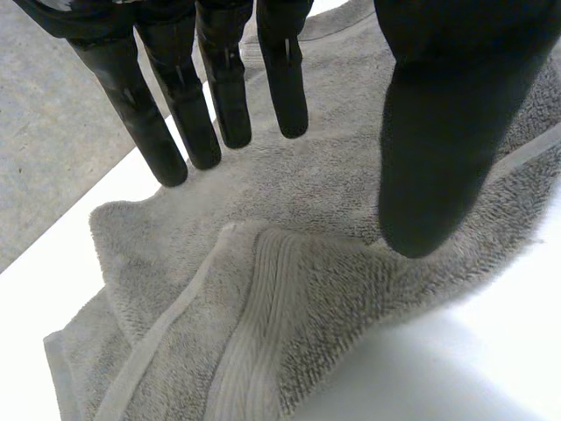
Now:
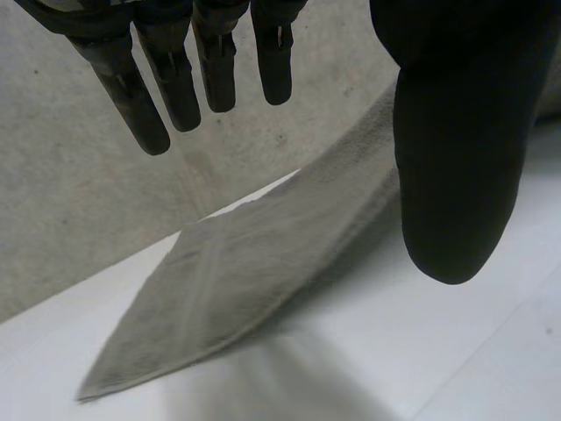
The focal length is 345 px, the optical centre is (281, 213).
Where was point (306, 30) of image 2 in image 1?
out of view
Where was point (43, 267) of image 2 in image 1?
[20, 215]
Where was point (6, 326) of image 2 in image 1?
[12, 269]
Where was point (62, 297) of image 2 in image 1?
[49, 234]
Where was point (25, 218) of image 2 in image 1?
out of view
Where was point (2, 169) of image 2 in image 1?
out of view
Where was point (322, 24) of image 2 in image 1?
out of view
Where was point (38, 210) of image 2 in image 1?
out of view
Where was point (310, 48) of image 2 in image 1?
out of view
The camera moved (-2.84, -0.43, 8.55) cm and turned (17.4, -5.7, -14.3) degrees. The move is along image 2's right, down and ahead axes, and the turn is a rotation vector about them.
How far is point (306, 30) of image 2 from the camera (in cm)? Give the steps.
Same point in image 1: out of view, so can't triangulate
Estimated depth ≈ 71.2 cm
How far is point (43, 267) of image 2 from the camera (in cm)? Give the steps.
Same point in image 1: (20, 215)
Lens distortion: small
Without the rotation = (20, 215) rotated by (-17.4, 5.7, 14.3) degrees = (60, 259)
Shift in x = 60 - 43 = 17 px
Pixels from centre = 60 - 281 = -221 px
Depth = (focal length * move right - pixels from centre * move ahead) / shift = (345 * (-2.84) - (-221) * 8.55) / 17 = (-979.8 - (-1889.55)) / 17 = 909.75 / 17 = 53.5 cm
